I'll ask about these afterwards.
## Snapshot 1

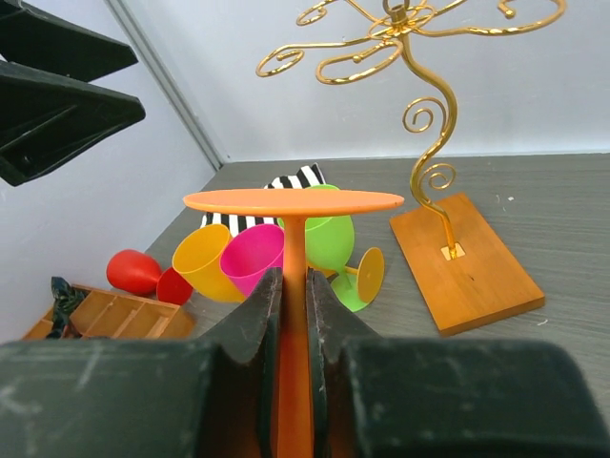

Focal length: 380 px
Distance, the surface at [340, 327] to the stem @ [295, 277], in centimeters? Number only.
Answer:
4.7
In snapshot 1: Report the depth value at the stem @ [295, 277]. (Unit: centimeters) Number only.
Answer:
13.2
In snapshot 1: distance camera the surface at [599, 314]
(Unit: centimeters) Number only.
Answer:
39.1
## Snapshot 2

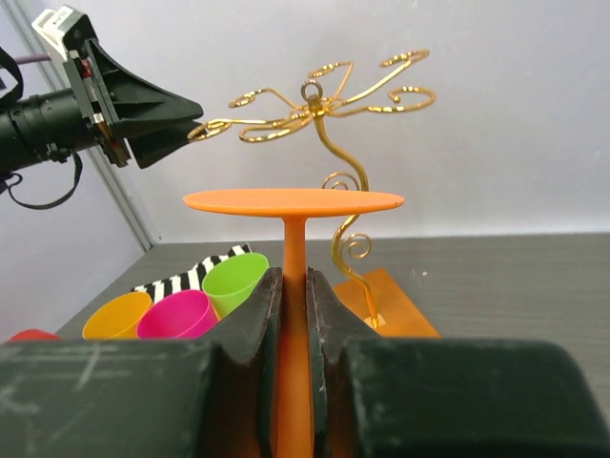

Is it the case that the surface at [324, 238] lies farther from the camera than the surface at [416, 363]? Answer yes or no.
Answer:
Yes
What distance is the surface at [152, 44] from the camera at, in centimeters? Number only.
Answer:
71.4
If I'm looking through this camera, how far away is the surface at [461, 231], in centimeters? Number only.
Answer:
68.3
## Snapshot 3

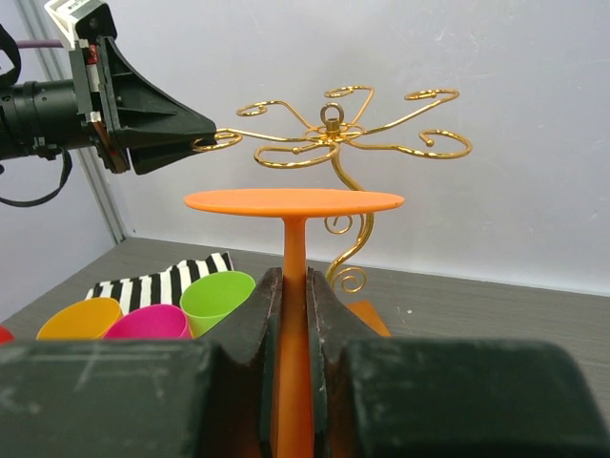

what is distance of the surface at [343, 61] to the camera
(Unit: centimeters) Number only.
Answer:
57.7
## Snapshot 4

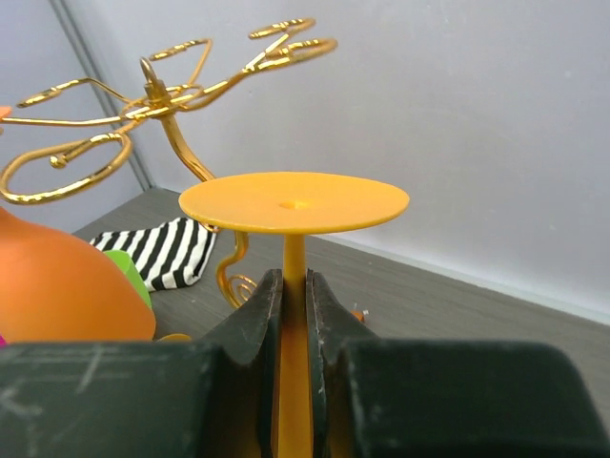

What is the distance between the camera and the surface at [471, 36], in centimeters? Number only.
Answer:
36.1
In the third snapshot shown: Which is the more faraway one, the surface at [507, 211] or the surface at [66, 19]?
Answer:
surface at [507, 211]
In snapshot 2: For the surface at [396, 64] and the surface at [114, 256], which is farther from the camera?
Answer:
surface at [114, 256]
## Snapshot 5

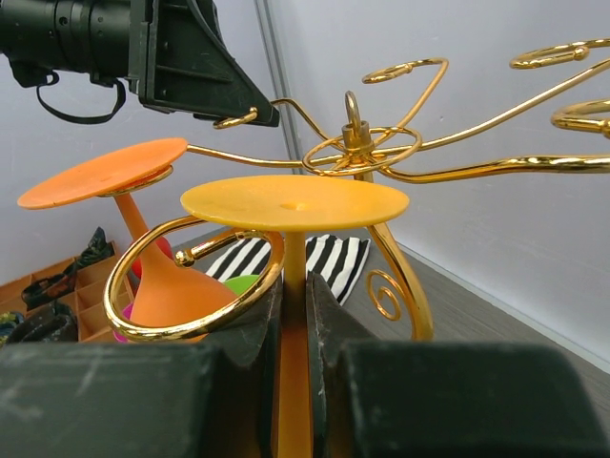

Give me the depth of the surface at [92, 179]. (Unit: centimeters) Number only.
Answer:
16.1
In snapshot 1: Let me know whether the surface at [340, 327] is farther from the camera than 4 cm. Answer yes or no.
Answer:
Yes
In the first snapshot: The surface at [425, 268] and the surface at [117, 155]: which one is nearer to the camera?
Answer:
surface at [425, 268]
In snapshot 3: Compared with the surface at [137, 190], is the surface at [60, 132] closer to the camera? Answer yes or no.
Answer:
Yes
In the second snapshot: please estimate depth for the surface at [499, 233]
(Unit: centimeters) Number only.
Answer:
63.5
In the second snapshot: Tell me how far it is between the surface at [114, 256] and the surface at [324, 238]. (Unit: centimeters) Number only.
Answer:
55.3
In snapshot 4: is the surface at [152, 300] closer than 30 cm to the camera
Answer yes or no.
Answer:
No
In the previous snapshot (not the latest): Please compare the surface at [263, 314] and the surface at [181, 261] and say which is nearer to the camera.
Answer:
surface at [263, 314]
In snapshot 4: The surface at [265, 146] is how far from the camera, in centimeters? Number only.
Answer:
63.9
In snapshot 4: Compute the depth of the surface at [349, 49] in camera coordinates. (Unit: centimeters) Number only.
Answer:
44.8
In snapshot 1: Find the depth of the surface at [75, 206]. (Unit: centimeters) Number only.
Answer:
77.7
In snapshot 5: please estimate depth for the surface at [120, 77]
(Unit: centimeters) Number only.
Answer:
28.3
